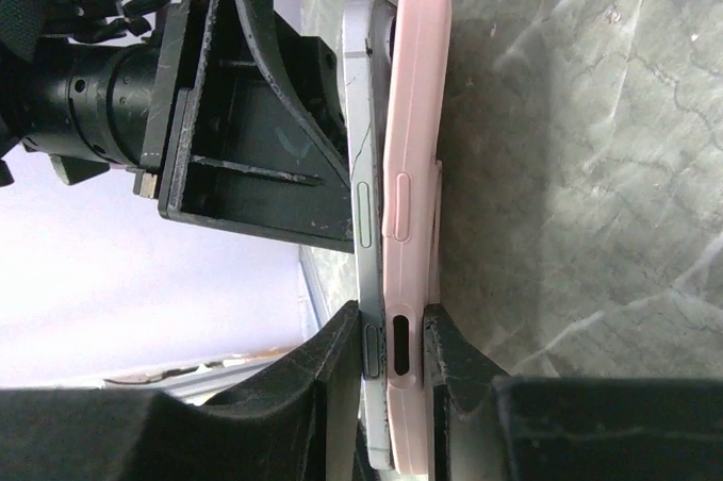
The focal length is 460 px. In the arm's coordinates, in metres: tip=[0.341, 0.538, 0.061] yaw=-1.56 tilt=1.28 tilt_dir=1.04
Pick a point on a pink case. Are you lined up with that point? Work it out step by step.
Pink case: pixel (410, 302)
Where the gripper would land, going straight down: (496, 295)
Gap right in the picture ≈ 0.018 m, after correcting for the viewing angle (in raw pixels, the point is left of the landing spot)
Gap up in the picture ≈ 0.012 m
Picture right, in the arm's axes = (cos(yaw), sin(yaw)) = (cos(-1.56), sin(-1.56)) = (0.011, -1.000)
Picture up, in the arm's axes = (-sin(yaw), cos(yaw)) = (1.000, 0.011)
Move = gap right × picture right + gap up × picture up = 0.018 × (0.011, -1.000) + 0.012 × (1.000, 0.011) = (0.012, -0.018) m
New position = tip + move = (0.341, 0.538) + (0.012, -0.018) = (0.353, 0.520) m
Distance to move = √(0.012² + (-0.018)²) = 0.022 m
Lined up (within 0.02 m)? 0.022 ≥ 0.02, so no
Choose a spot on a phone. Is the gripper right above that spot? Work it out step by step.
Phone: pixel (360, 26)
Where the gripper would land, going straight down: (496, 295)
Gap right in the picture ≈ 0.004 m
Gap up in the picture ≈ 0.082 m
Picture right, in the arm's axes = (cos(yaw), sin(yaw)) = (cos(-1.56), sin(-1.56)) = (0.011, -1.000)
Picture up, in the arm's axes = (-sin(yaw), cos(yaw)) = (1.000, 0.011)
Move = gap right × picture right + gap up × picture up = 0.004 × (0.011, -1.000) + 0.082 × (1.000, 0.011) = (0.082, -0.003) m
New position = tip + move = (0.341, 0.538) + (0.082, -0.003) = (0.423, 0.535) m
Distance to move = √(0.082² + (-0.003)²) = 0.082 m
Lined up (within 0.02 m)? 0.082 ≥ 0.02, so no
